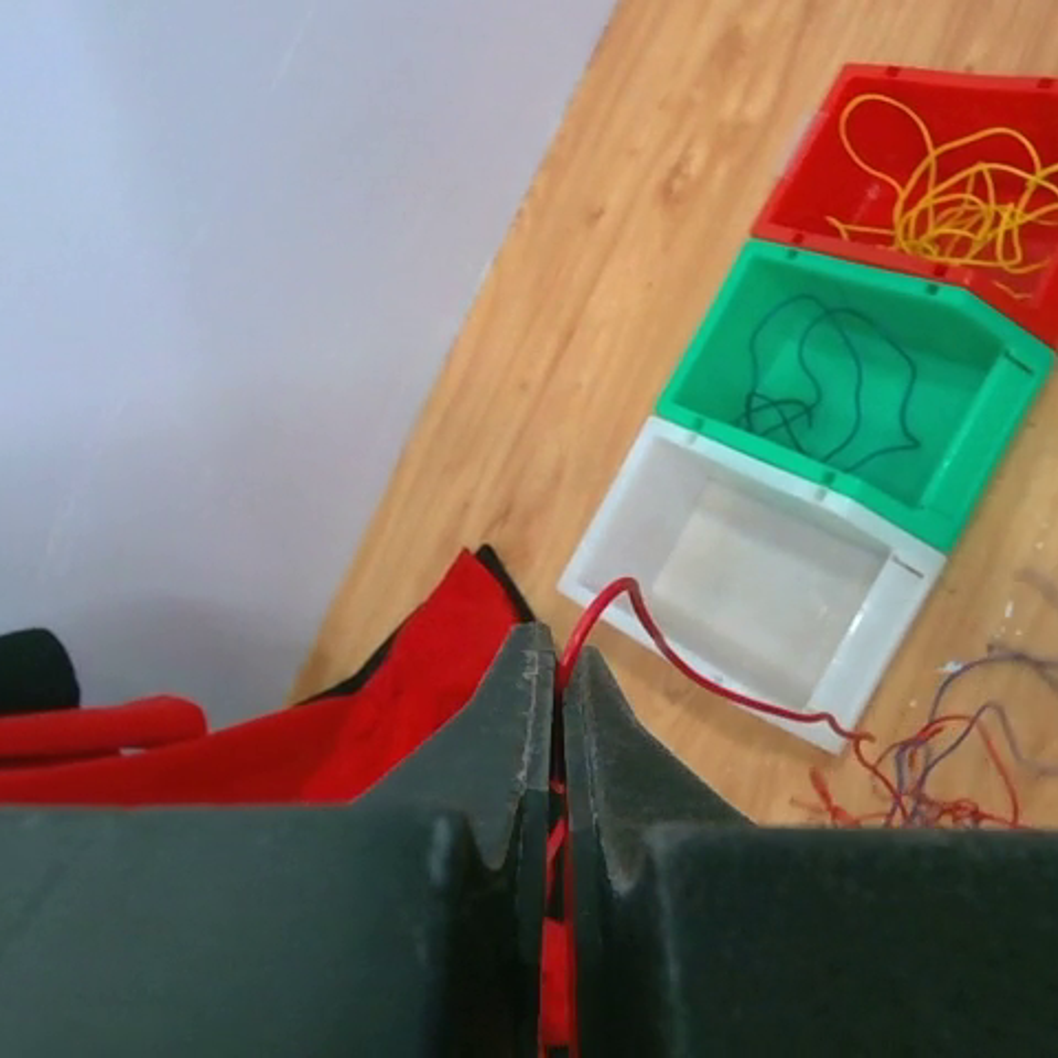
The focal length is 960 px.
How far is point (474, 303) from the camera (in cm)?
80.8
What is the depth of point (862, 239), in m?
0.604
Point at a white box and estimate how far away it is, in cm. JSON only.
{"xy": [783, 578], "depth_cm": 57.9}
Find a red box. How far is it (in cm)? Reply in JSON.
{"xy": [1050, 109], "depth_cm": 49.6}
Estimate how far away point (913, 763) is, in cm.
50.8
